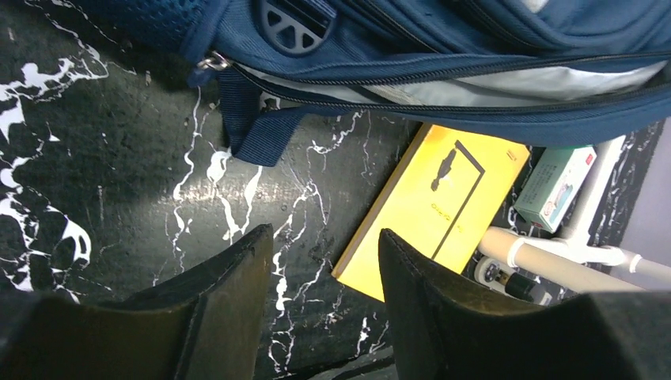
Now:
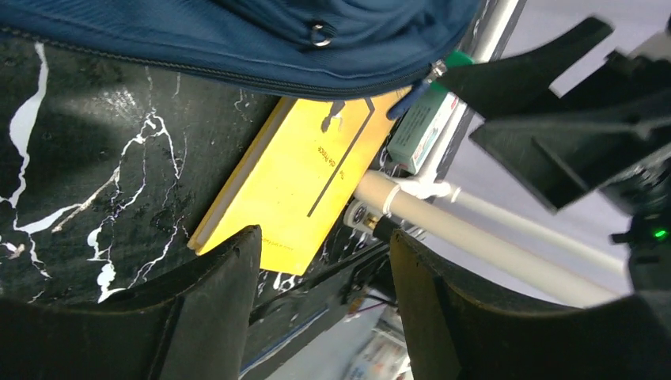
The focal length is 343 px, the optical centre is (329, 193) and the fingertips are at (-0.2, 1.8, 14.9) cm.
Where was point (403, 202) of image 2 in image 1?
[534, 257]
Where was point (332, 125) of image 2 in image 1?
[441, 185]
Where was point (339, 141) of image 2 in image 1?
[451, 198]
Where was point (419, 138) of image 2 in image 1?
[547, 194]
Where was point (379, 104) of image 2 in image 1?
[489, 166]
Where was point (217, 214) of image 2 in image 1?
[351, 251]
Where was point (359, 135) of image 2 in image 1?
[472, 193]
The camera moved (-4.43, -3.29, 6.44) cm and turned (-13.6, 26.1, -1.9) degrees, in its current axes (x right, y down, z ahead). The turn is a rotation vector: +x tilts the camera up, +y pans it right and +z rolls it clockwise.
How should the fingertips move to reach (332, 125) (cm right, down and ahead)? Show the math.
Same point in image 1: (441, 185)
Lens distortion: small
Corrected for the turn = (441, 185) rotated by (13.6, -26.1, 1.9) degrees = (283, 103)
Disparity in x = 283 - 332 = -49 px
Pixels from centre = 283 - 329 = -46 px
Depth = (focal length * move right - pixels from centre * move ahead) / disparity = (343 * (-4.43) - (-46) * 6.44) / (-49) = (-1519.49 - (-296.24)) / (-49) = -1223.25 / (-49) = 25.0 cm
Right of the camera = (x - centre x) * depth / focal length = (332 - 329) * 25.0 / 343 = 0.2 cm
Down from the camera = (y - centre y) * depth / focal length = (125 - 193) * 25.0 / 343 = -5.0 cm
Offset = (right, down, depth) - fingertips = (0.2, -5.0, 25.0) - (-0.2, 1.8, 14.9) = (0.4, -6.8, 10.1) cm
Between the fingers? no
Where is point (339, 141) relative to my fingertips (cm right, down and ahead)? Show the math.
Same point in image 1: (451, 198)
Lens distortion: small
Corrected for the turn = (451, 198) rotated by (13.6, -26.1, 1.9) degrees = (291, 117)
Disparity in x = 291 - 339 = -48 px
Pixels from centre = 291 - 329 = -38 px
Depth = (focal length * move right - pixels from centre * move ahead) / disparity = (343 * (-4.43) - (-38) * 6.44) / (-48) = (-1519.49 - (-244.72)) / (-48) = -1274.77 / (-48) = 26.6 cm
Right of the camera = (x - centre x) * depth / focal length = (339 - 329) * 26.6 / 343 = 0.8 cm
Down from the camera = (y - centre y) * depth / focal length = (141 - 193) * 26.6 / 343 = -4.0 cm
Offset = (right, down, depth) - fingertips = (0.8, -4.0, 26.6) - (-0.2, 1.8, 14.9) = (1.0, -5.8, 11.7) cm
Between the fingers? no
